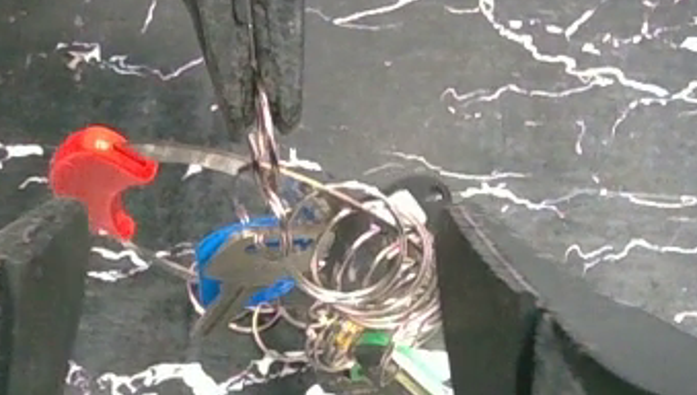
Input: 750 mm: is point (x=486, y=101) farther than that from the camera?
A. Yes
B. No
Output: B
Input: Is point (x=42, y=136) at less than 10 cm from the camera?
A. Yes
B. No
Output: B
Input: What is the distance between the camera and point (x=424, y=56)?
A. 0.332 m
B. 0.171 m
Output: A
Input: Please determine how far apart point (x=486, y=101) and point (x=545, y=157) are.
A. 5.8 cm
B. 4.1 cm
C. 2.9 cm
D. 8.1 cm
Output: C
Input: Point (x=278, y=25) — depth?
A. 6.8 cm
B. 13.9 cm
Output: B
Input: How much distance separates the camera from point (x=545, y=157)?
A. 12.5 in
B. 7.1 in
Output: A
